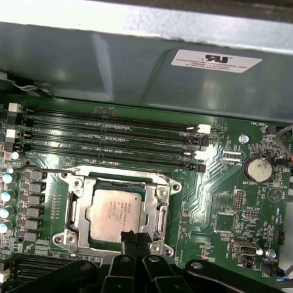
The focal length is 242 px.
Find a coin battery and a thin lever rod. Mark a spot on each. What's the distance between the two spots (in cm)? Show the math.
Coin battery: pixel (259, 168), depth ≈ 19.7 cm
Thin lever rod: pixel (55, 170), depth ≈ 19.0 cm
Offset across the image ≈ 16.6 cm
Depth offset = 19.7 − 19.0 = 0.7 cm
Distance = √(offset across the image² + depth offset²) = √(16.6² + 0.7²) = 16.6 cm
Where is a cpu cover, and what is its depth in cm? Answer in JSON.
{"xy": [78, 210], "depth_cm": 19.6}
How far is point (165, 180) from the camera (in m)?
0.201
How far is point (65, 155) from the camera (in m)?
0.202
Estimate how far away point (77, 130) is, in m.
0.201
